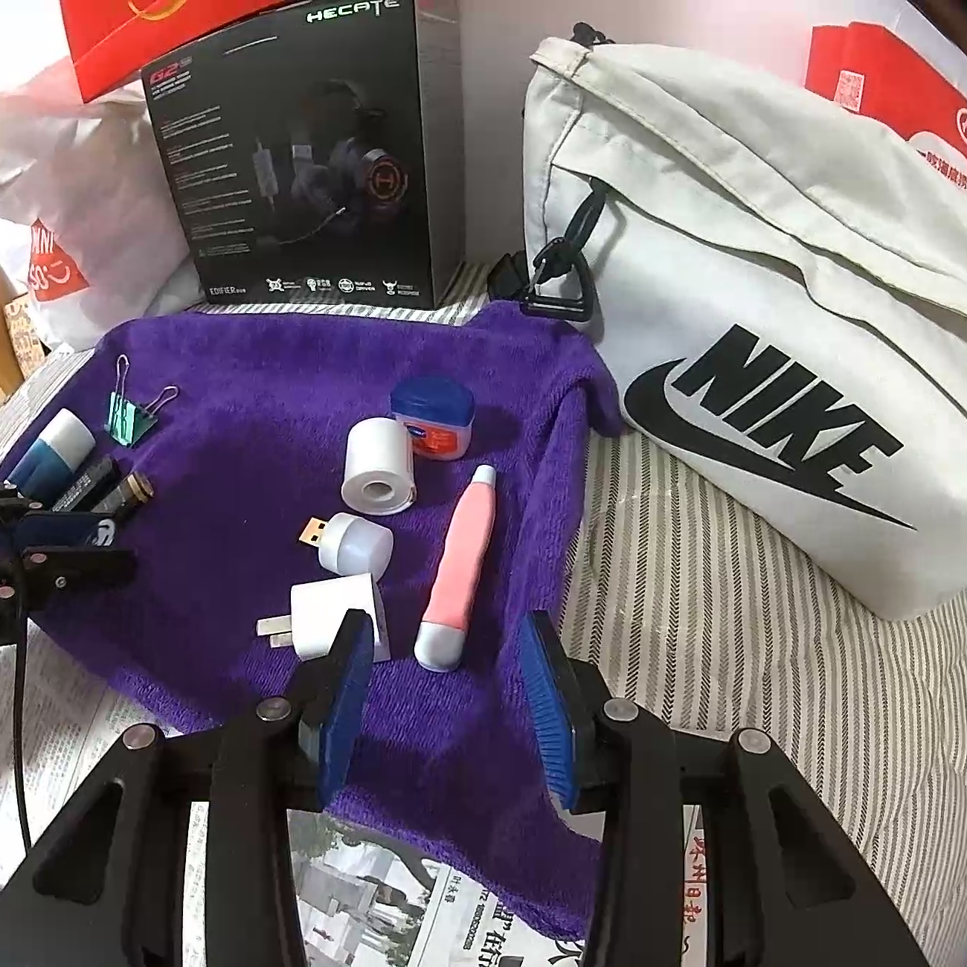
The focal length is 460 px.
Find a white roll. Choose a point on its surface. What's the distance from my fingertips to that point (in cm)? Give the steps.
Where the fingertips would meet: pixel (451, 632), depth ≈ 12.9 cm
White roll: pixel (378, 466), depth ≈ 17.5 cm
Ahead = object depth − fingertip depth = 17.5 − 12.9 = 4.6 cm
Right of the fingertips ≈ -2.7 cm
Down from the fingertips ≈ -5.2 cm
Straight-line distance = √(ahead² + right² + down²) = √(4.6² + (-2.7)² + (-5.2)²) = 7.4 cm
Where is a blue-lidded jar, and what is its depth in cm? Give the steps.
Position in the image: (434, 421)
Edge pixels: (432, 376), (432, 459)
Size in pixels = 459 − 376 = 83 px
Real size ≈ 3.7 cm
Distance from the camera = focal length × real size / size in pixels = 460 × 3.7 / 83 = 20.5 cm
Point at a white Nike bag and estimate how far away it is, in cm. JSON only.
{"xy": [773, 335], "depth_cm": 12.6}
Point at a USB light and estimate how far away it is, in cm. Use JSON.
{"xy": [356, 544], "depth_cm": 16.2}
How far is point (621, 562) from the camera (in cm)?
18.2
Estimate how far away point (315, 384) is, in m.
0.245
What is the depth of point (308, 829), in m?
0.124
